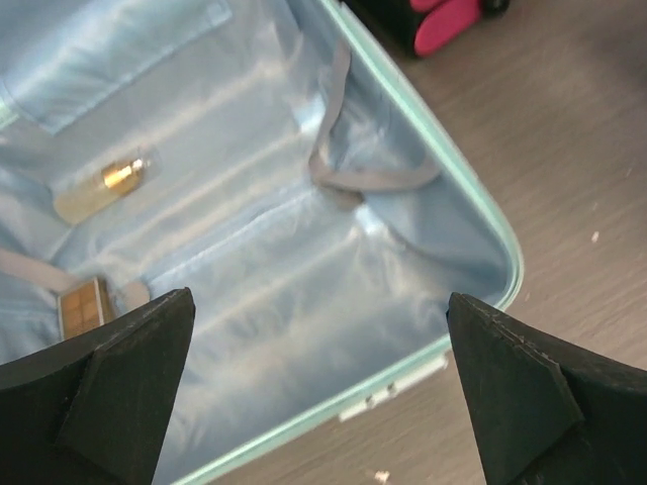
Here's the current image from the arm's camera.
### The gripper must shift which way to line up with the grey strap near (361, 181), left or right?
right

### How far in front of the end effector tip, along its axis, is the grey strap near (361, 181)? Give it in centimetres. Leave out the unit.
22.4

